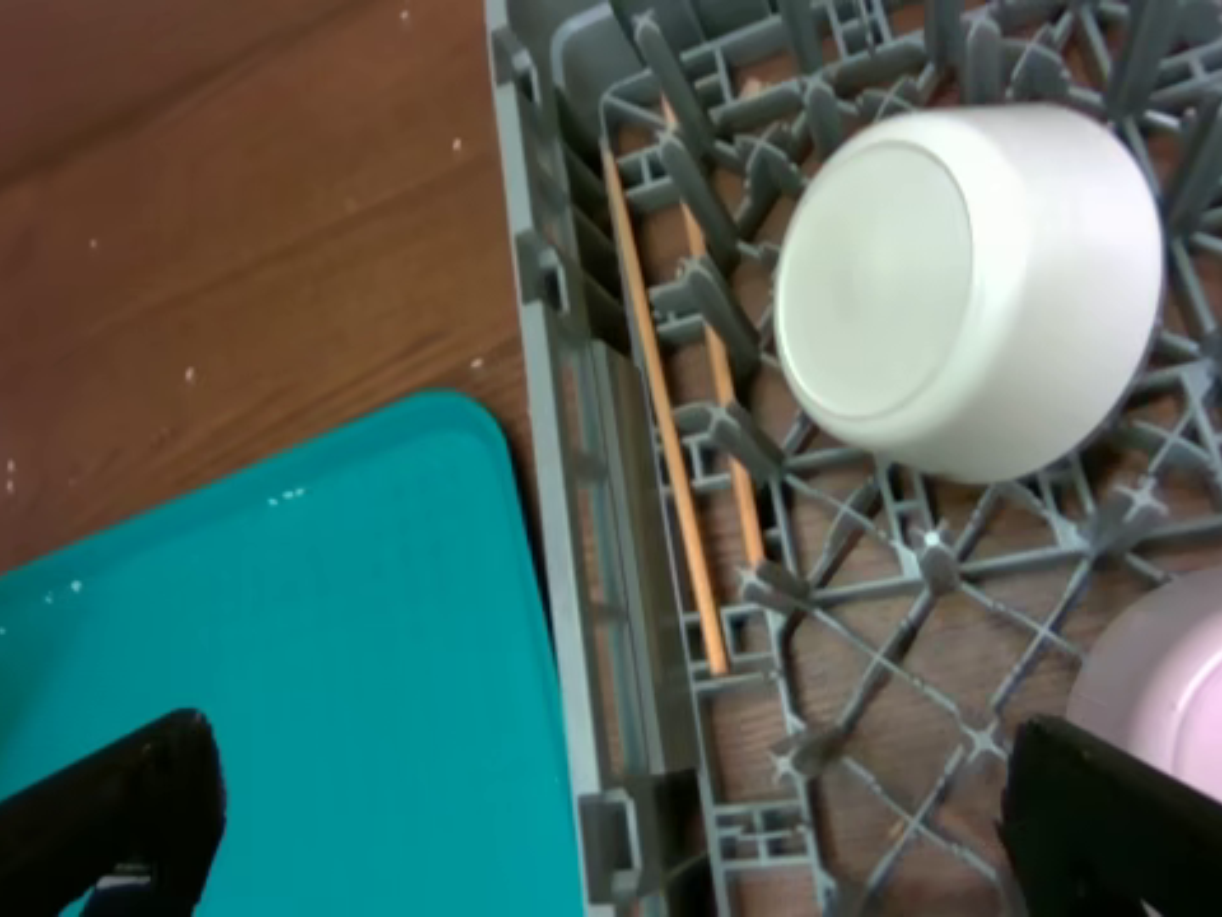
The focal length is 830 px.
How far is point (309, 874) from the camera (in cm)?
37.5
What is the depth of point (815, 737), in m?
0.280
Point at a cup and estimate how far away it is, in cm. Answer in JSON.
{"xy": [971, 243], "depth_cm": 21.1}
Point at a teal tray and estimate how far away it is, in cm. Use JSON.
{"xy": [309, 602], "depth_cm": 41.5}
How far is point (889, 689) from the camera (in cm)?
29.9
